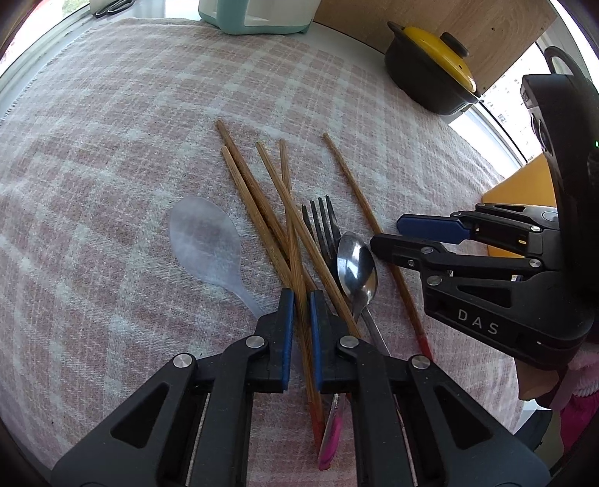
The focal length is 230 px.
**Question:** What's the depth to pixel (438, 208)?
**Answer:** Looks like 202 millimeters.

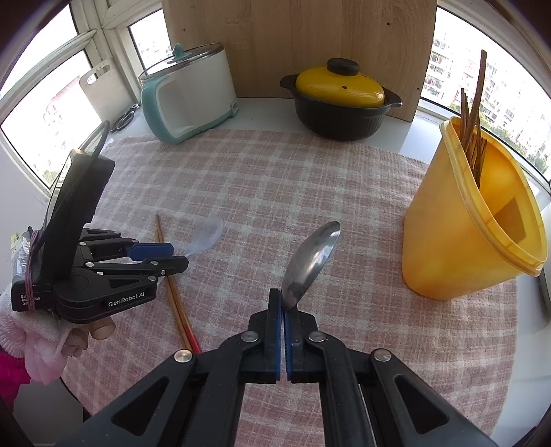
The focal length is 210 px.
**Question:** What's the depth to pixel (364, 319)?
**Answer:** Looks like 188 millimeters.

